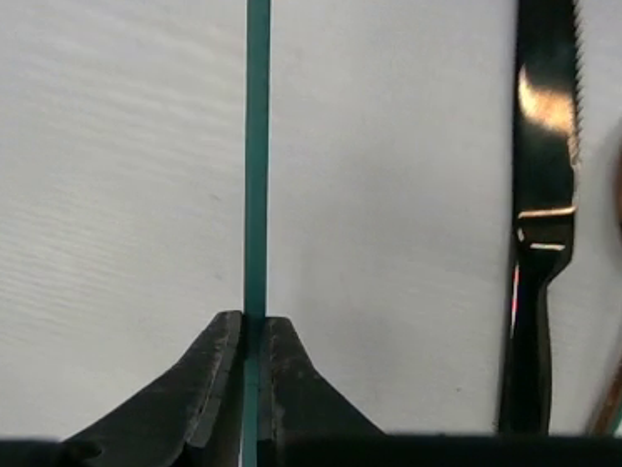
Q1. i need the depth for the point at (102, 246)
A1. 0.224m

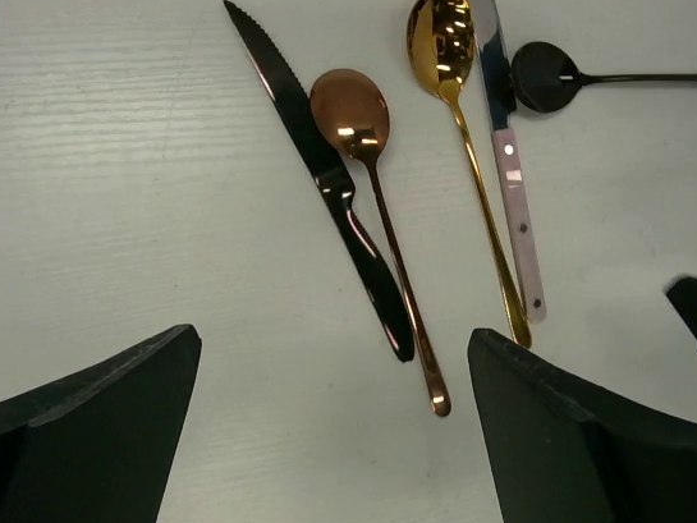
Q2. i need the depth for the point at (651, 317)
A2. 0.316m

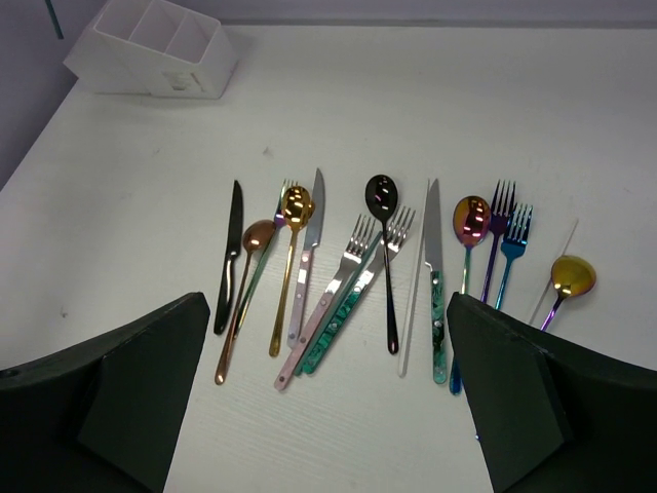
Q3. i need the depth for the point at (222, 475)
A3. 0.406m

